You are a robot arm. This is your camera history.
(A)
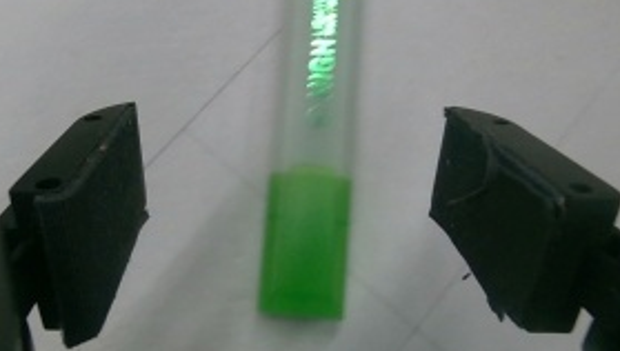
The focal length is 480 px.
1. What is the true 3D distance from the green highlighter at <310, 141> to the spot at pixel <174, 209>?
1.8 inches
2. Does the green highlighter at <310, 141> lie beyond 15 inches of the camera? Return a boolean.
false
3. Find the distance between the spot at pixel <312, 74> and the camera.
6.2 inches
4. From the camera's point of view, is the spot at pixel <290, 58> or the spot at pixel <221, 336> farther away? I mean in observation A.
the spot at pixel <290, 58>
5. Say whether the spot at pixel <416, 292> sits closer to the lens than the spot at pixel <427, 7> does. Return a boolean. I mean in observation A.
true
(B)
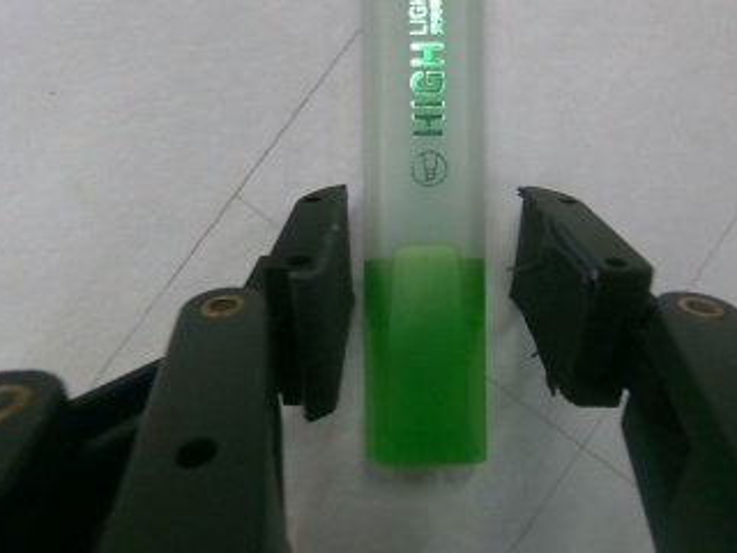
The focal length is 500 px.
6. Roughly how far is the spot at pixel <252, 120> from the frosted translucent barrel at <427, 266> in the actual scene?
2.0 inches
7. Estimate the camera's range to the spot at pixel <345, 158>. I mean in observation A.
5.9 inches
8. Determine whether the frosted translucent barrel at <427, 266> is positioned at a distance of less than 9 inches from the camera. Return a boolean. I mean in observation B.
true
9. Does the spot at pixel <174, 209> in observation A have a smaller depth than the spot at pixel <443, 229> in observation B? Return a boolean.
false
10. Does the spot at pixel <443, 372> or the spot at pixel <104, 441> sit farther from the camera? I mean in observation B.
the spot at pixel <443, 372>
